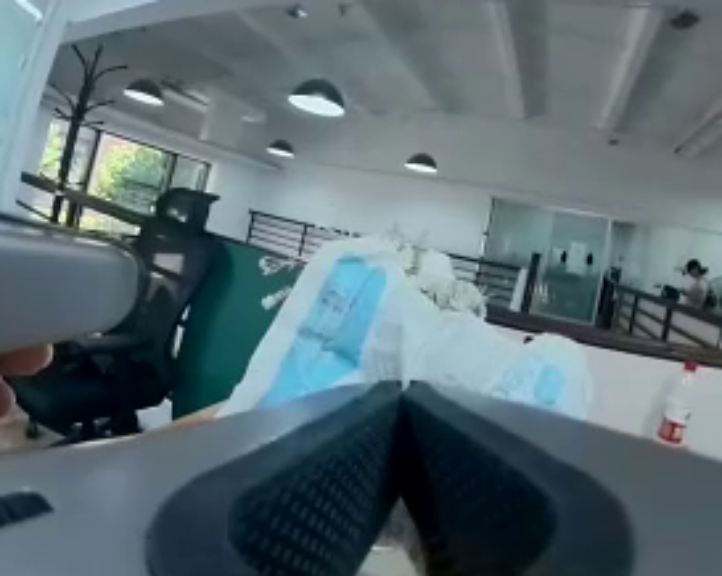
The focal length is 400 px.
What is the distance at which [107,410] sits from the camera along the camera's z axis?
126.6 centimetres

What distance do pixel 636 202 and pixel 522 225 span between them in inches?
70.99

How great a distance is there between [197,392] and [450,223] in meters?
5.181

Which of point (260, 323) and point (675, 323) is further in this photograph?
point (675, 323)

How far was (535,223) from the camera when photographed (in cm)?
594.0

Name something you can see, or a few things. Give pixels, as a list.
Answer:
- wad (347,321)

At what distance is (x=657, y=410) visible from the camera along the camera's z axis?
0.877m

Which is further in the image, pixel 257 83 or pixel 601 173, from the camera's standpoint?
pixel 257 83

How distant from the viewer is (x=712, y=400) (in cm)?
79.9

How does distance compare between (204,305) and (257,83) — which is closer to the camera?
(204,305)

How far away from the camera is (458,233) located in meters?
6.013

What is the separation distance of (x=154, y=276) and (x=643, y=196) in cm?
597.0

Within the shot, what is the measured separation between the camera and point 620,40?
10.079 feet

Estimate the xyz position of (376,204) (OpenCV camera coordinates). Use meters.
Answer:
(0.253, -1.359, 6.437)

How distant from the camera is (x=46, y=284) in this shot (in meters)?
0.093

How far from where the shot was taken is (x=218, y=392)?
1444 millimetres

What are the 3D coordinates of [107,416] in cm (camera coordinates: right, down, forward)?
(-85.8, 46.6, 127.8)

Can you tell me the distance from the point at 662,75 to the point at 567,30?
1319mm
